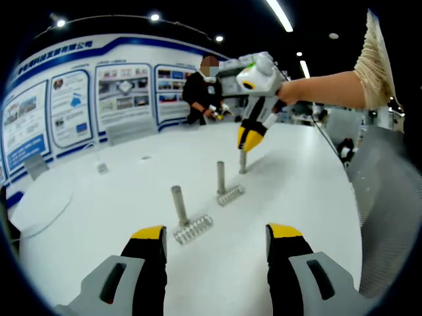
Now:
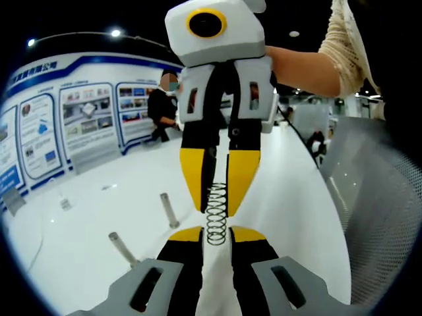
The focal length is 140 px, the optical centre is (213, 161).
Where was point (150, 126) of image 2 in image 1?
[186, 108]
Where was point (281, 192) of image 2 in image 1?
[311, 182]
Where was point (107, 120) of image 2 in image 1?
[144, 98]
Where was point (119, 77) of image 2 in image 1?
[158, 59]
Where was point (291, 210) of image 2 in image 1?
[317, 197]
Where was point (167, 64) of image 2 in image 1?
[207, 51]
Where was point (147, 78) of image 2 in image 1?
[186, 63]
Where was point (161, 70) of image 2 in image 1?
[200, 56]
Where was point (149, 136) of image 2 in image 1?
[184, 118]
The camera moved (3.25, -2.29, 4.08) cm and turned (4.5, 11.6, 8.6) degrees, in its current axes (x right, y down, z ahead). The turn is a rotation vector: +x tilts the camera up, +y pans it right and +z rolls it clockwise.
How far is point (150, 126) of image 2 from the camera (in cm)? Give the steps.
Match in image 1: (186, 108)
Lens distortion: too large to triangulate
Estimated depth ≈ 238.0 cm
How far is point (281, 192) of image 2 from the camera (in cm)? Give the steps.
Match in image 1: (311, 182)
Lens distortion: too large to triangulate
Estimated depth ≈ 24.3 cm
